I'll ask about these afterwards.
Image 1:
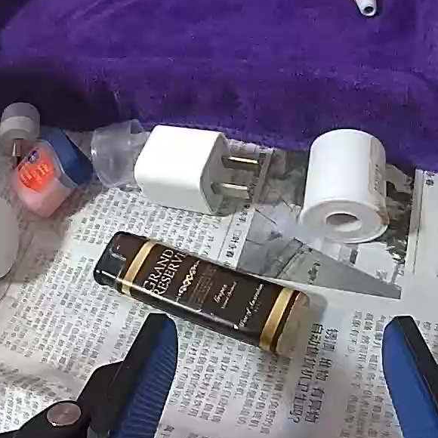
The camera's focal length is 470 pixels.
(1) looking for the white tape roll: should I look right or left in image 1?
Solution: right
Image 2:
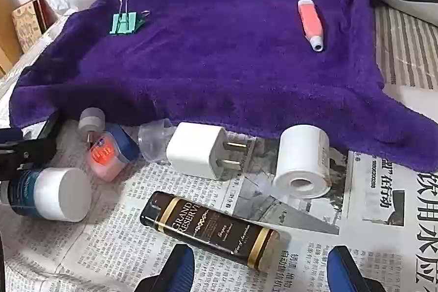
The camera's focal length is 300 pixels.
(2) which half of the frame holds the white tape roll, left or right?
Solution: right
